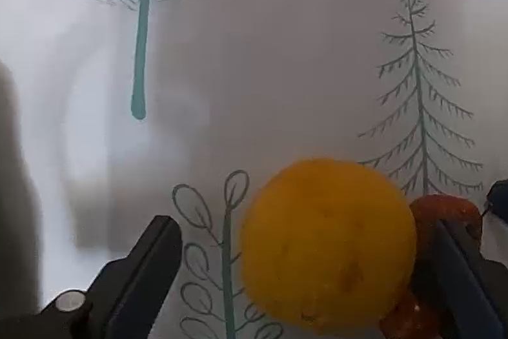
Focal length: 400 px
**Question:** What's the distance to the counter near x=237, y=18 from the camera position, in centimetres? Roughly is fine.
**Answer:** 14cm, roughly.

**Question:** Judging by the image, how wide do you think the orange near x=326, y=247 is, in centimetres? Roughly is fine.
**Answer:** Maybe 5cm.

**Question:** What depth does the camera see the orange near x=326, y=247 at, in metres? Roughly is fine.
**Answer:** 0.09m, roughly.

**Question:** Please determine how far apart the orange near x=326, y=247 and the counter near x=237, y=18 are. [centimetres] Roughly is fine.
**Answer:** My estimate is 9cm.

